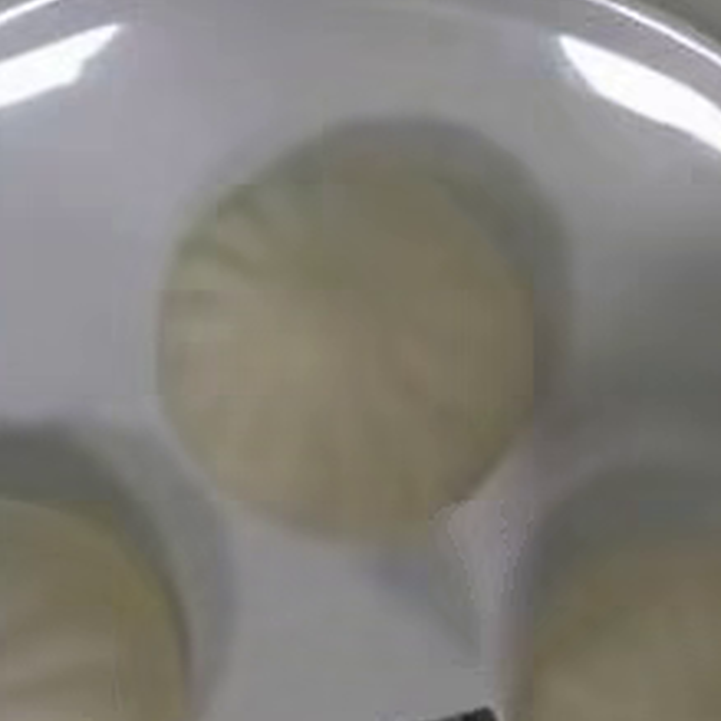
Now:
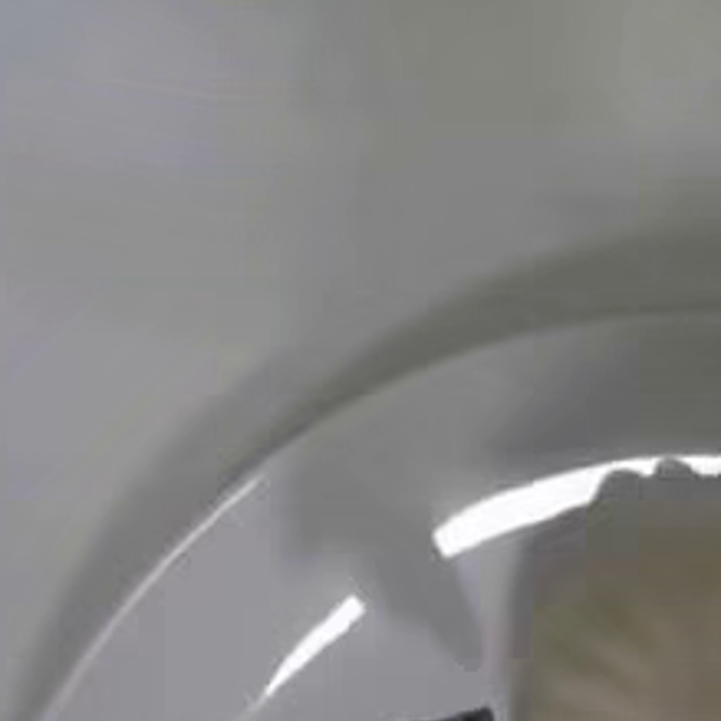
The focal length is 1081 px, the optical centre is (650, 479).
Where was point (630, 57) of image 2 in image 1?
out of view
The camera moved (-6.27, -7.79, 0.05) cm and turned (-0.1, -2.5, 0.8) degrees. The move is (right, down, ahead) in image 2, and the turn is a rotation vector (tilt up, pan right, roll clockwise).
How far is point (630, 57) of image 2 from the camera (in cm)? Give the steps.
In image 1: out of view, so can't triangulate
Depth by eye ≈ 25.3 cm
